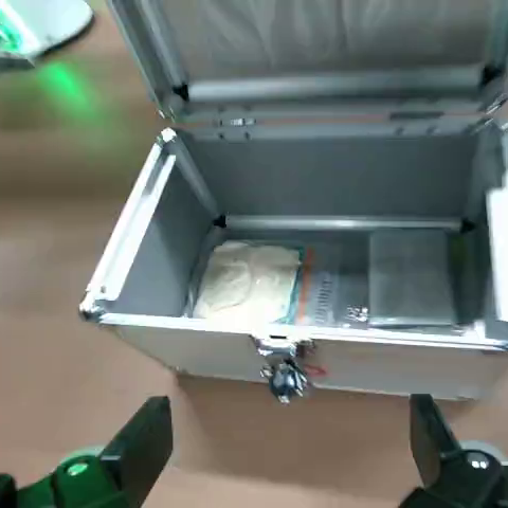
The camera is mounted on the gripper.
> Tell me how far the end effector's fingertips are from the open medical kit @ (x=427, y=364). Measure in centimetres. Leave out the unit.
9.8
